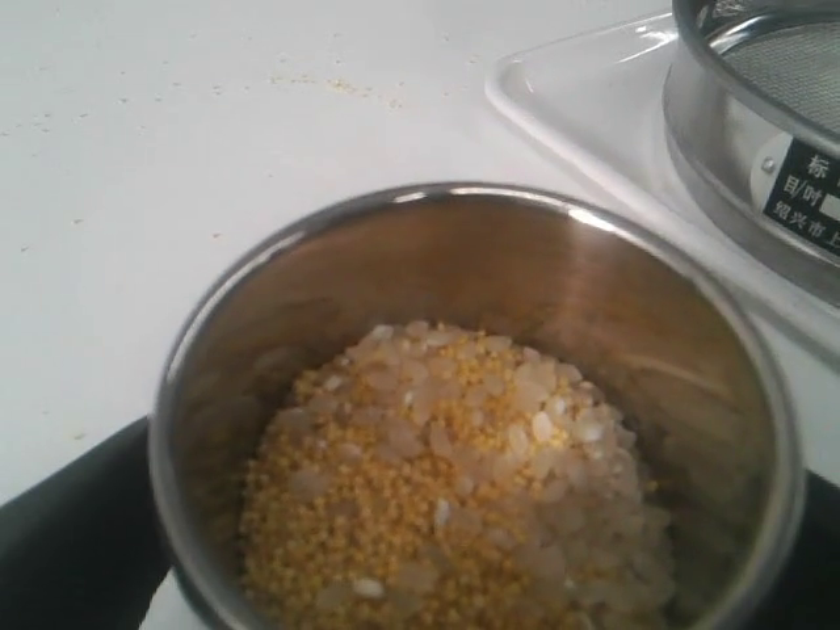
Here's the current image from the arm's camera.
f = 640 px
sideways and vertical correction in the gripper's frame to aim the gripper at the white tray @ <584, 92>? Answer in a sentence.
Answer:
To line the gripper up with the white tray @ <584, 92> in its own frame, it should move 66 mm to the right and 53 mm up.
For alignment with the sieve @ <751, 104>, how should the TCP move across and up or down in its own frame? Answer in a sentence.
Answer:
Aligning the claw with the sieve @ <751, 104> in gripper coordinates takes 85 mm to the right and 57 mm up.
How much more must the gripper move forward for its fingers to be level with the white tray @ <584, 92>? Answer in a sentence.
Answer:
Along the tool axis, the white tray sits beyond the tool tip by 174 mm.
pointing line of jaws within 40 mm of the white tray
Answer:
no
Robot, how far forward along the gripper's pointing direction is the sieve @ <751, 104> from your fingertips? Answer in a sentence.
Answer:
To be level with the sieve @ <751, 104>, the gripper must still advance 75 mm.
